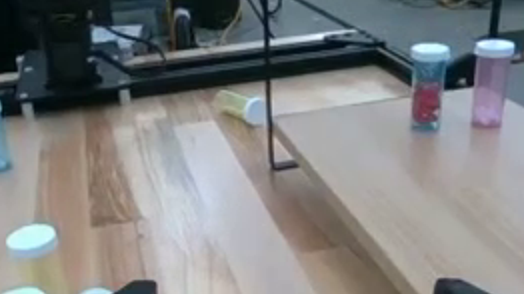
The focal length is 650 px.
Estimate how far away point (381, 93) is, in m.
0.708
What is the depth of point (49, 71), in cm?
71.7
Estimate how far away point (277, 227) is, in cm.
46.9
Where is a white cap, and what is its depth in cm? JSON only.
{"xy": [33, 243], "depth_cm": 34.9}
